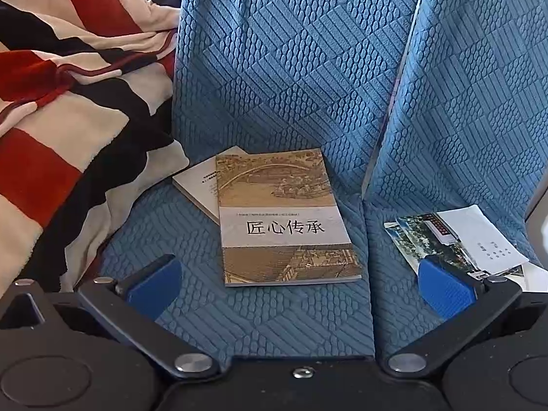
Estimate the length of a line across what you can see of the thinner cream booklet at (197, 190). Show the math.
Actual span: about 5.9 cm
Edges: (181, 191), (217, 189)
Apparent span = sqrt((217 - 181)^2 + (191 - 189)^2) = 36 px
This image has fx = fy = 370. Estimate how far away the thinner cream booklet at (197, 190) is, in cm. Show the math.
Depth = focal length * actual span / apparent span = 370 * 5.9 / 36 = 60.6 cm
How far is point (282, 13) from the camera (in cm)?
52.1
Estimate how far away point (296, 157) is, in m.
0.655
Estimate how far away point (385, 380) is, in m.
0.056
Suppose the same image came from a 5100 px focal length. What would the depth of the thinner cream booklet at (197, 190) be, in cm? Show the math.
Depth = focal length * actual span / apparent span = 5100 * 5.9 / 36 = 835.8 cm
